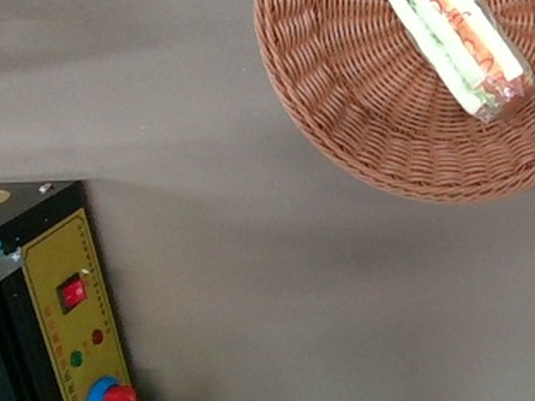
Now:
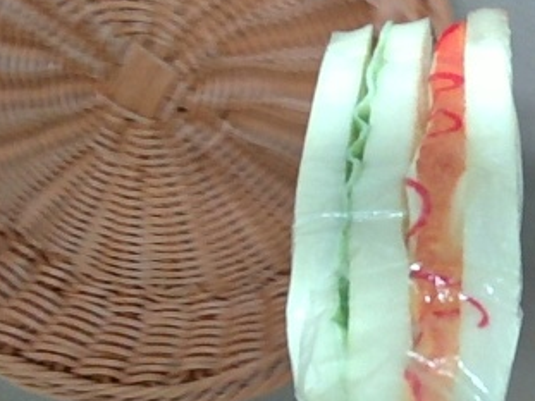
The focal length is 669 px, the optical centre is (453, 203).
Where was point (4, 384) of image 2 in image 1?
[396, 225]
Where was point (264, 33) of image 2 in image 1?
out of view
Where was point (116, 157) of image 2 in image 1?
hidden
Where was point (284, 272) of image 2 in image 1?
out of view
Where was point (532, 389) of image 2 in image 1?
out of view
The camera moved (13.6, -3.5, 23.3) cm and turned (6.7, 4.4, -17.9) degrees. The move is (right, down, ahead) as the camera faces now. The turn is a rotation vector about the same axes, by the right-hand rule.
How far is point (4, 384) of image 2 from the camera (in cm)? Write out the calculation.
Same point in image 1: (396, 225)
Lens distortion: small
Corrected for the turn = (396, 225) rotated by (-6.7, -4.4, 17.9) degrees = (327, 276)
Shift in x = 327 − 4 = 323 px
Pixels from centre = 327 − 453 = -126 px
Depth = (focal length × move right − pixels from centre × move ahead) ÷ shift = (669 × 13.6 − (-126) × 23.3) ÷ 323 = (9098.4 − (-2935.8)) ÷ 323 = 12034.2 ÷ 323 = 37.3 cm
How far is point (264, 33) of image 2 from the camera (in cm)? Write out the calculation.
Same point in image 1: out of view, so can't triangulate
Depth by eye ≈ 30.2 cm
